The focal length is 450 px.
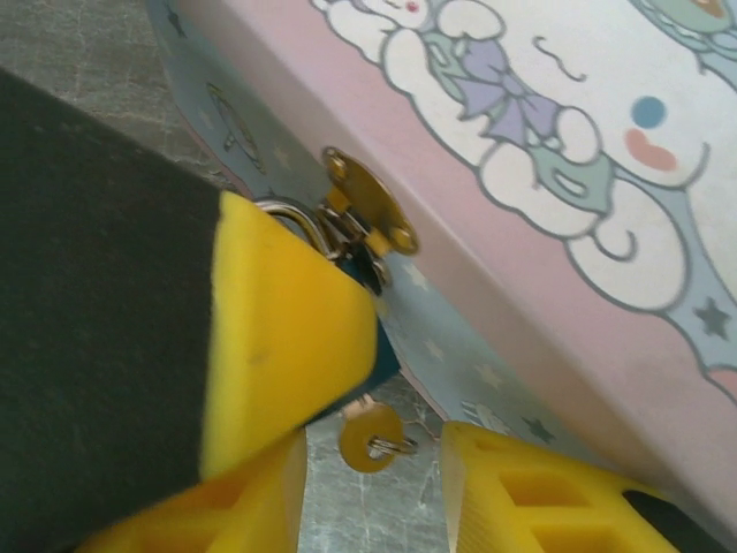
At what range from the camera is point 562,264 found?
67mm

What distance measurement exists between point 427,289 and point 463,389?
3.3 cm

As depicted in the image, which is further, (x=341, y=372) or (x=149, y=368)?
(x=341, y=372)

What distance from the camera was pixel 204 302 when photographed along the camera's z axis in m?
0.054

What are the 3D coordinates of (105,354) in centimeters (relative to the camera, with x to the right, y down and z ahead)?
(-2.9, 0.9, 4.8)

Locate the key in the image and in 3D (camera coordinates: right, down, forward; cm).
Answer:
[369, 440], at (-0.1, 3.6, 9.6)

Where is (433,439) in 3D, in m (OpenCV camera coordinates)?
(0.022, 0.060, 0.161)

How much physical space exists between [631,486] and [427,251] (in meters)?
0.046

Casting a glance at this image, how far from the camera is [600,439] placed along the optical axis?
2.78 inches

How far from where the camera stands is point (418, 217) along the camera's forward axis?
7.2cm

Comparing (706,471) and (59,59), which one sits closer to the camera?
(706,471)

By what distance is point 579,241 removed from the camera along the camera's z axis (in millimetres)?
68

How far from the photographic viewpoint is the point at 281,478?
0.070 metres

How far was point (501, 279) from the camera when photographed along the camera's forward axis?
6.7 centimetres

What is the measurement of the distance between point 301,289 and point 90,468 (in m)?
0.032

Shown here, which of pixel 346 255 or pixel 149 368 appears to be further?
pixel 346 255

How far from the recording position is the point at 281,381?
2.39 inches
